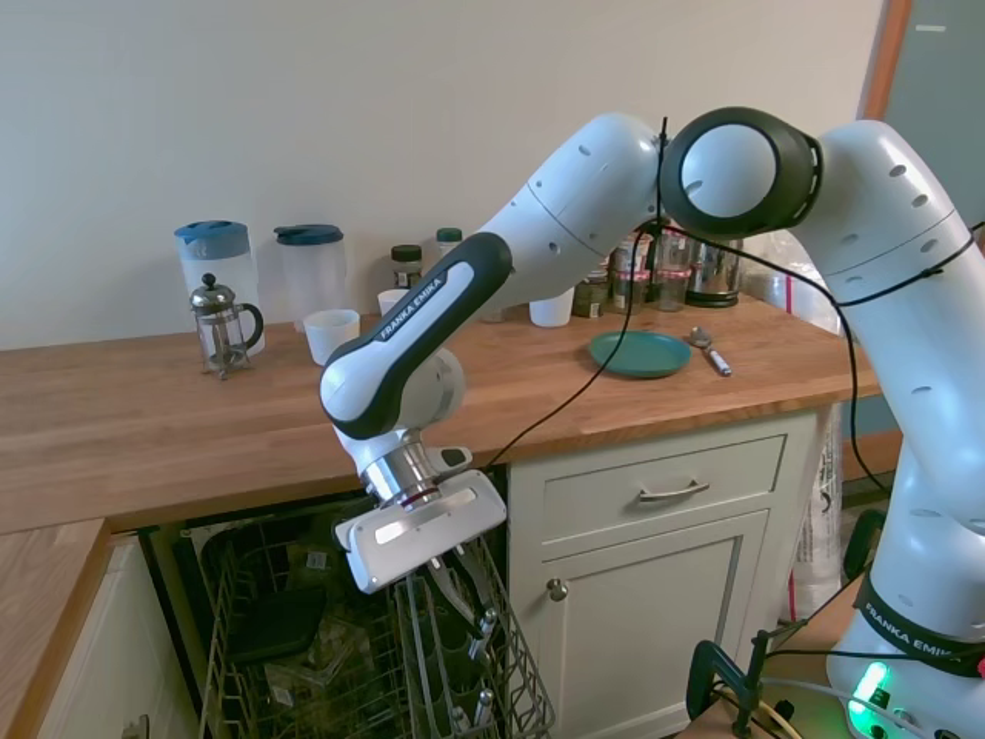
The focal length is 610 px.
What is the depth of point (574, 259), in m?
0.591
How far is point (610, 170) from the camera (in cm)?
55.3
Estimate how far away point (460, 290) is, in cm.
57.5
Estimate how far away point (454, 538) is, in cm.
70.5
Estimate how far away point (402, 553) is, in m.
0.668
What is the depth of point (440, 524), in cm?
70.7
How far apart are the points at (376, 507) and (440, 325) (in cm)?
24.6
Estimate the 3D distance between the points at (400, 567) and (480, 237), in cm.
35.7
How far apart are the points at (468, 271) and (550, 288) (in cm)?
8.8
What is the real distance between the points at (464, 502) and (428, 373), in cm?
17.5
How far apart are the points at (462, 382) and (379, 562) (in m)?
0.218
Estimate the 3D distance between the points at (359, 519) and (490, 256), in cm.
32.1
